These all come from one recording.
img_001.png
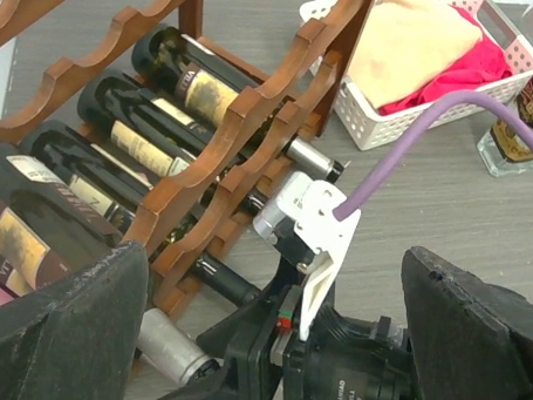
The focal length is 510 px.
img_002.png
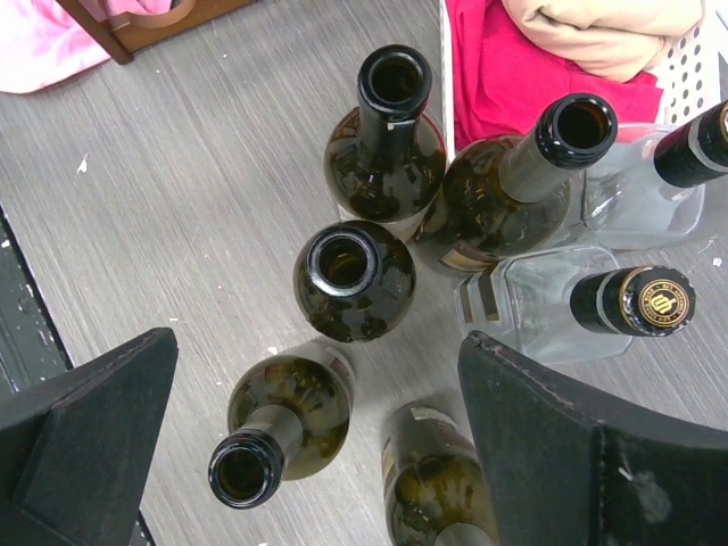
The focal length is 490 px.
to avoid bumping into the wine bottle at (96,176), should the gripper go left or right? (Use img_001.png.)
Right.

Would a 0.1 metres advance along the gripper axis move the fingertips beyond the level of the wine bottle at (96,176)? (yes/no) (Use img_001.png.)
No.

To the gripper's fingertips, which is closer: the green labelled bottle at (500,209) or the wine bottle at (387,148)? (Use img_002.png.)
The wine bottle.

